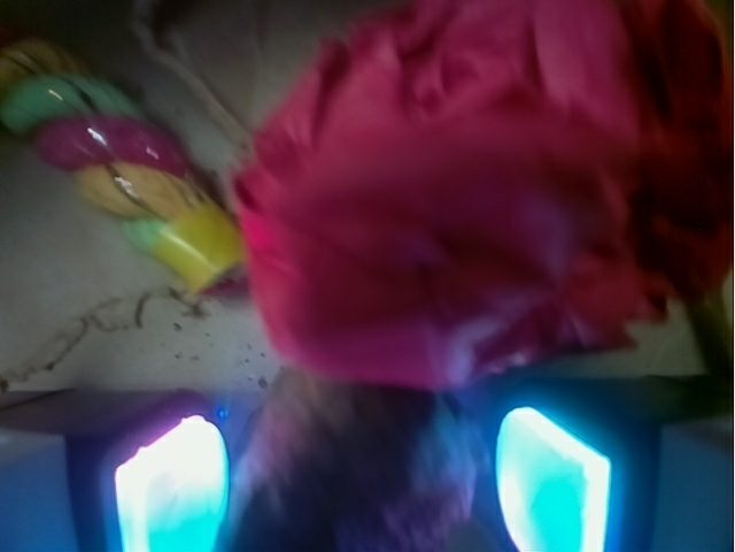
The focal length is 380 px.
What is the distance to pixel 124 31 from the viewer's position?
0.220ft

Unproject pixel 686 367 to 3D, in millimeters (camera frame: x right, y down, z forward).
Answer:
(72, 18, 74)

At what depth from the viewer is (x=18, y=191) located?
0.224 feet

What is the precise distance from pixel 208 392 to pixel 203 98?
0.177 ft

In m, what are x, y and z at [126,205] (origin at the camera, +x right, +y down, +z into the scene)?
(-0.034, -0.012, 0.057)

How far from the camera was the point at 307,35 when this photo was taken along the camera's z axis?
70mm

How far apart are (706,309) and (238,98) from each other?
10.1 cm

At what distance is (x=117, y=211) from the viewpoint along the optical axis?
0.058m

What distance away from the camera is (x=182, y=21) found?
0.208 feet

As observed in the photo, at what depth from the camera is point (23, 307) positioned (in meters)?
0.066

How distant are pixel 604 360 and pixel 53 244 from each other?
110mm

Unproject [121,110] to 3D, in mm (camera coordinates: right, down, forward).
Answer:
(-37, -27, 59)

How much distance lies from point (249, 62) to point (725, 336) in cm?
10.7

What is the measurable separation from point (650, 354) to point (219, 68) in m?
0.101

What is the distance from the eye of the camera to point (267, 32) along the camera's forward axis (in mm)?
69

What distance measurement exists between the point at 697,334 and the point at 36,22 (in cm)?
14.9

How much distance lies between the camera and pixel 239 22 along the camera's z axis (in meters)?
0.067

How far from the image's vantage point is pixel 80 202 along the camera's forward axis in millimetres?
70
